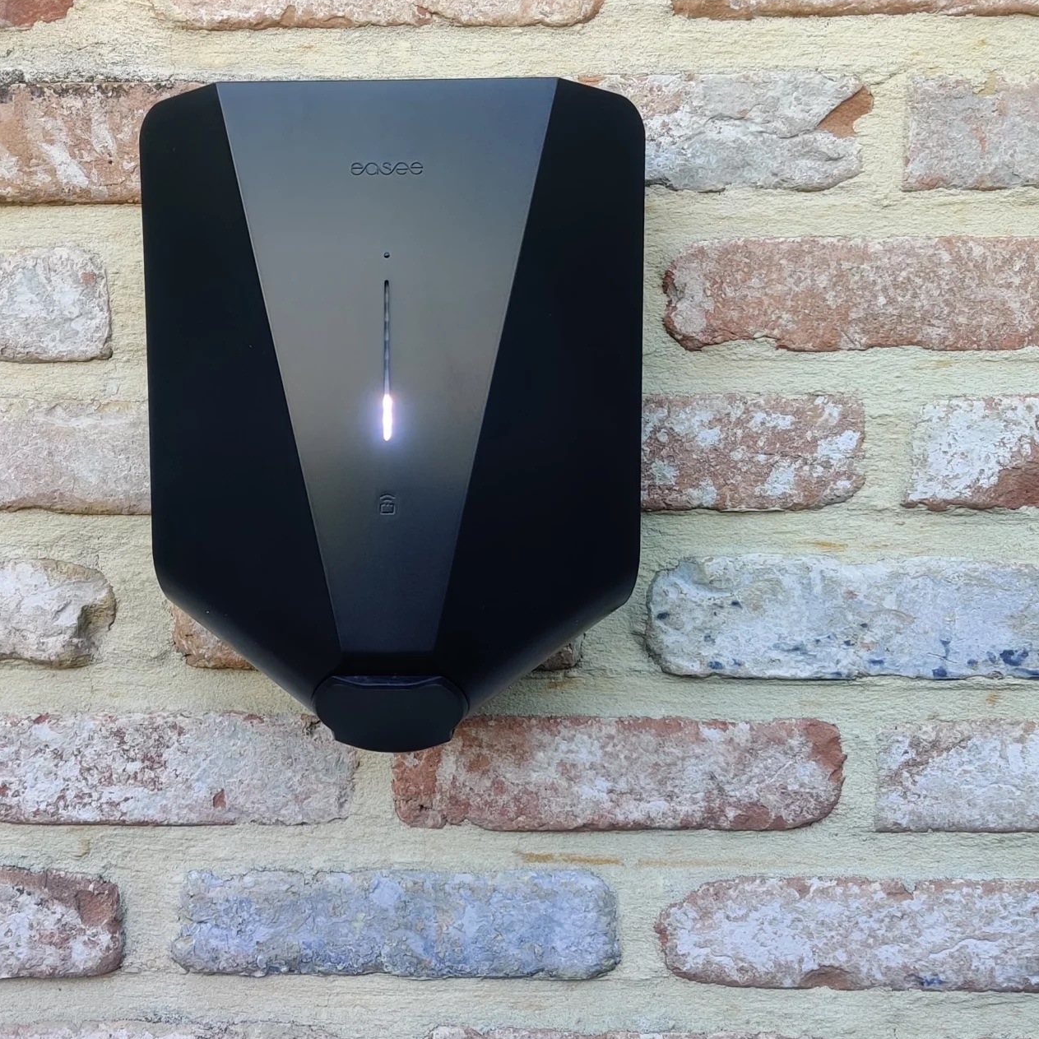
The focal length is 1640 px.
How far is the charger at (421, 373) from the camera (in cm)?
63.2
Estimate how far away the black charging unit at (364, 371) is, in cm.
63.2
